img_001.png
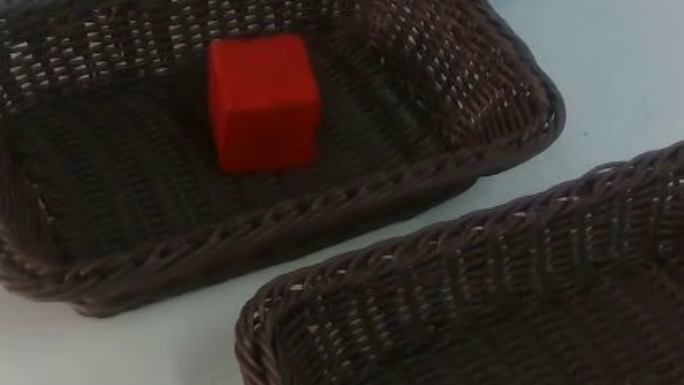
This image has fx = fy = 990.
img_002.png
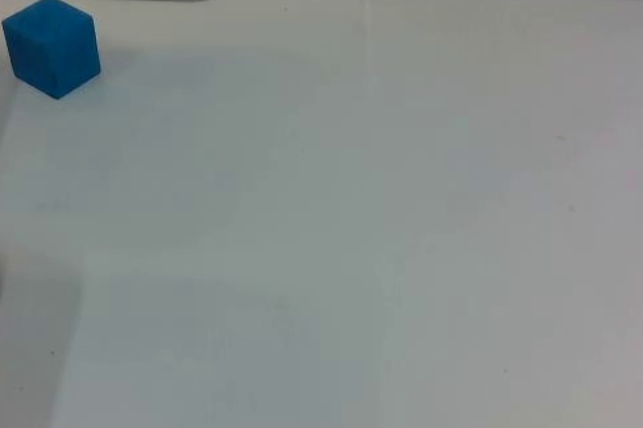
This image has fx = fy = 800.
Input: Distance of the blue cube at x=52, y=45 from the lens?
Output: 59.3 cm
